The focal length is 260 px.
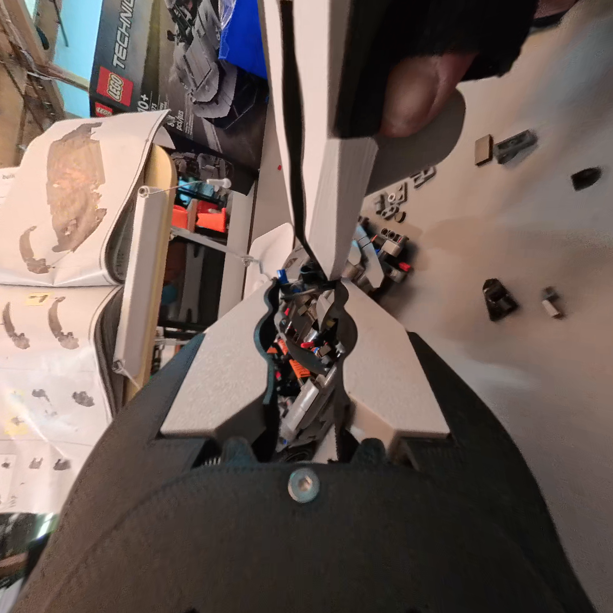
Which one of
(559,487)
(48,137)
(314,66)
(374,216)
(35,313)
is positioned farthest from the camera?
(48,137)

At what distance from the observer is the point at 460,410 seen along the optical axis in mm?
67

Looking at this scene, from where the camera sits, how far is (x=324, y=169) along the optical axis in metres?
0.079

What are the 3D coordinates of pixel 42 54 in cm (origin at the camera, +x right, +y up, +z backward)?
(-426.8, 408.1, -416.4)

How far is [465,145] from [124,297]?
330 mm

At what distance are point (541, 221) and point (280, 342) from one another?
22.0cm

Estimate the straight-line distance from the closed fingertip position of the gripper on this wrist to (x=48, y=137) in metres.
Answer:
0.457

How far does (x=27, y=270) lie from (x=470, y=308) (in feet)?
1.456

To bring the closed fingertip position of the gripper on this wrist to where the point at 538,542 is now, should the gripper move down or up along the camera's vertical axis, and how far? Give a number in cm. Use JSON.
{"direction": "down", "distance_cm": 5.7}

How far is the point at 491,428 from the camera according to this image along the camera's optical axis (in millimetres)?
63

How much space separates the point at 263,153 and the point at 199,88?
0.137m

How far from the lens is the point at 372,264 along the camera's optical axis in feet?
0.590

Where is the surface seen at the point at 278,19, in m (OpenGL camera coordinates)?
(-0.009, 0.094, -0.084)

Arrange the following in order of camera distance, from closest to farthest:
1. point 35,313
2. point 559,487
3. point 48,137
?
point 559,487
point 35,313
point 48,137

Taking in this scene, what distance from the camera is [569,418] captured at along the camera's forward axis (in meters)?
0.115

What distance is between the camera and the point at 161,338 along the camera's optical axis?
1299 mm

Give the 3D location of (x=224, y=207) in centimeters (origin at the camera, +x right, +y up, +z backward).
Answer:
(-116.5, 141.4, -365.7)

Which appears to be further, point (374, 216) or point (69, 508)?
point (374, 216)

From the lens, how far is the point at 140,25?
39.2 centimetres

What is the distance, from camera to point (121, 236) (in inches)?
11.22

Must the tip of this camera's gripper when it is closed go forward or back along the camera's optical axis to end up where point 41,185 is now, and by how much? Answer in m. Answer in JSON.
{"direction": "forward", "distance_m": 0.172}

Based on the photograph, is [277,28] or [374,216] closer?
[277,28]

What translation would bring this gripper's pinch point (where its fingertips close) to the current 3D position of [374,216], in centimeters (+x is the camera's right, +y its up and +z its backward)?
(6.1, 6.6, -8.1)

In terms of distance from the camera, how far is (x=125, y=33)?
0.382 metres

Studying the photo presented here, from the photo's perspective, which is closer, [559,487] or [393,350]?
[393,350]

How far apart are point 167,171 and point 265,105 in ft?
1.068

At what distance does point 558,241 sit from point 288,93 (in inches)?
5.58
